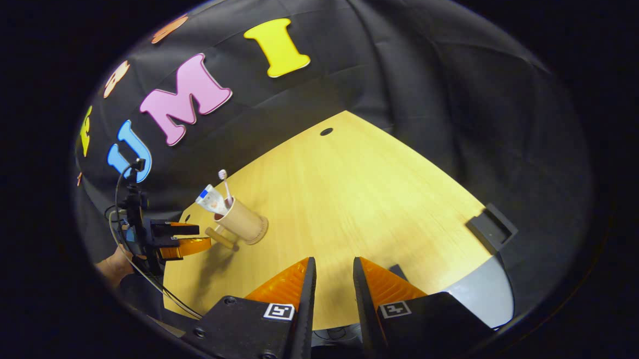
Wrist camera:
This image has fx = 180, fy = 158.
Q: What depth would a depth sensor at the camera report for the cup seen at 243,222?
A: 34.4 cm
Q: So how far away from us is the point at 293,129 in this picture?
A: 68.7 cm
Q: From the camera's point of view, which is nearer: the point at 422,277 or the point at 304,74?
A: the point at 422,277
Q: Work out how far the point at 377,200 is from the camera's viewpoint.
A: 29.9 cm
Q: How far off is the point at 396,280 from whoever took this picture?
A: 9.1 cm
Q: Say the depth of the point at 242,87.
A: 49.3 cm
